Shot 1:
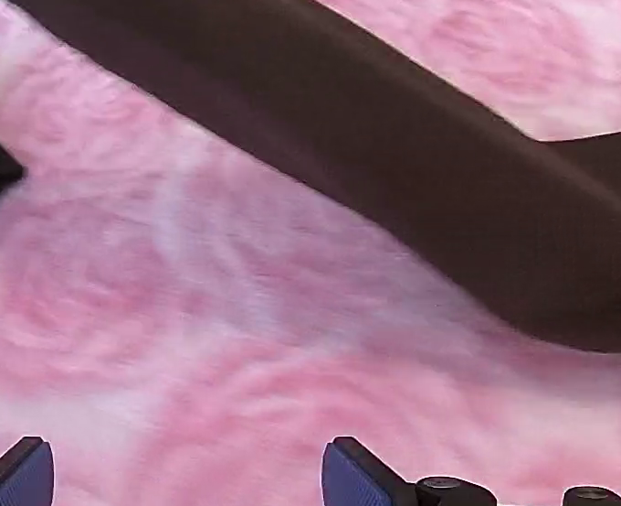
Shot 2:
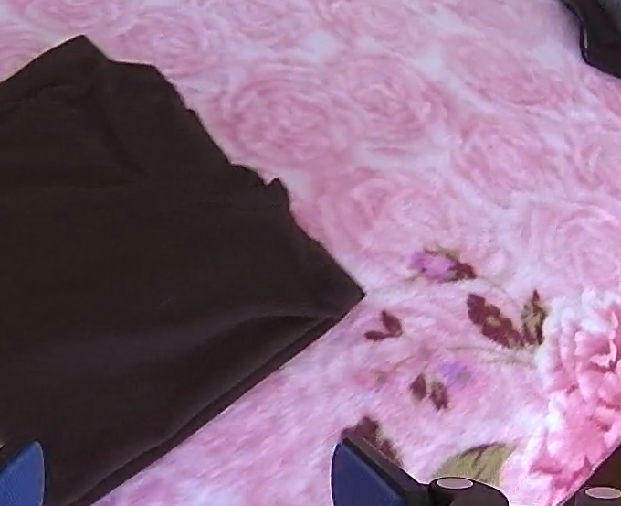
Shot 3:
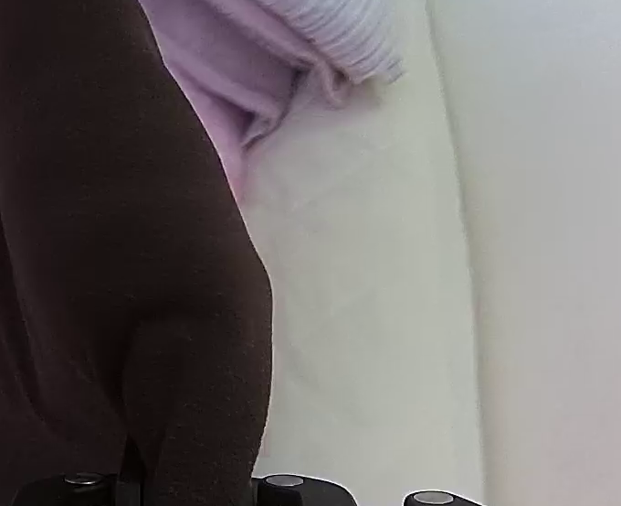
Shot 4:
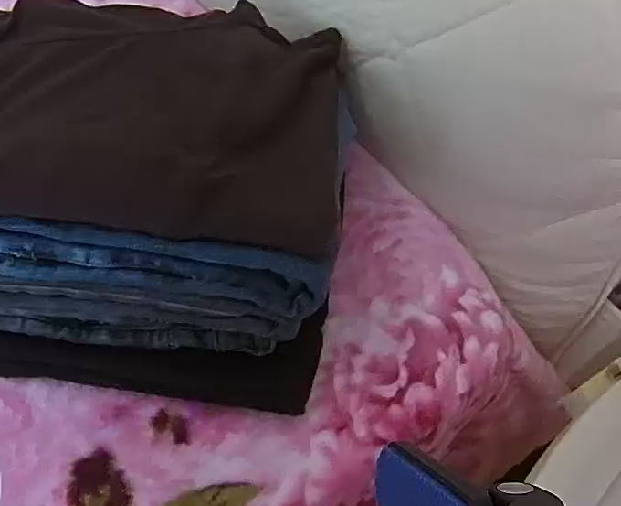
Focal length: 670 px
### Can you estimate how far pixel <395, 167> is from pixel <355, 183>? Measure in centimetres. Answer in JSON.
{"answer_cm": 3.7}

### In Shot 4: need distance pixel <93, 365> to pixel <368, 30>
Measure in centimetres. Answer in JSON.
{"answer_cm": 32.5}

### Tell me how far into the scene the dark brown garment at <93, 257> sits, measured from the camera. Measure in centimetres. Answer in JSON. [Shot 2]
{"answer_cm": 43.5}

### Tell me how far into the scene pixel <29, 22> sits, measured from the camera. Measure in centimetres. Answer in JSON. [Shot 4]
{"answer_cm": 49.7}

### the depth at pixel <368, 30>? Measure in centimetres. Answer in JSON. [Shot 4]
{"answer_cm": 52.2}

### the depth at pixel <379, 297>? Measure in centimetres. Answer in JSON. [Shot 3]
{"answer_cm": 77.6}

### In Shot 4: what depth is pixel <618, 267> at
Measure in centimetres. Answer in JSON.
{"answer_cm": 49.5}

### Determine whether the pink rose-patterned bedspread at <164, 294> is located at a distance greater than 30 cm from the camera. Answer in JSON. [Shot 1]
{"answer": false}

